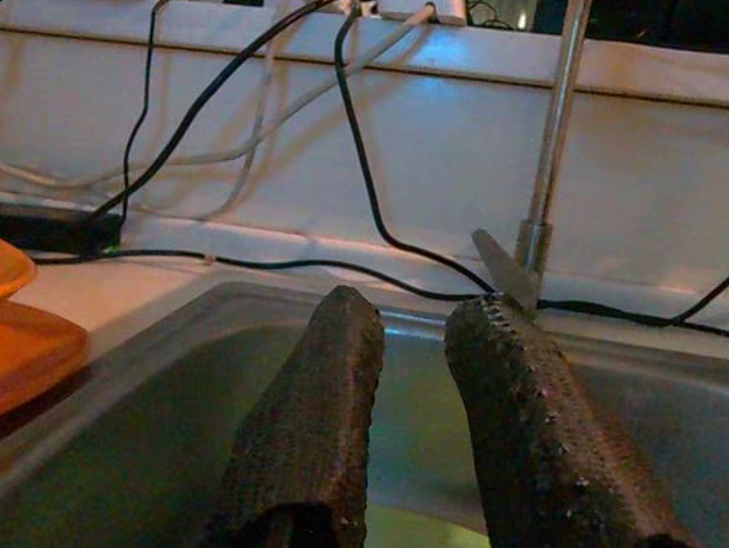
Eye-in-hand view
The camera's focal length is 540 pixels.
* **straight-line distance the surface at <421, 66> to the surface at <684, 311> (mm):** 308
* **the surface at <455, 187> z-depth (mm):** 449
* **depth at the surface at <217, 160> (mm):** 469
* **the surface at <147, 66> depth value (mm):** 466
* **depth at the surface at <421, 66> (mm):** 425
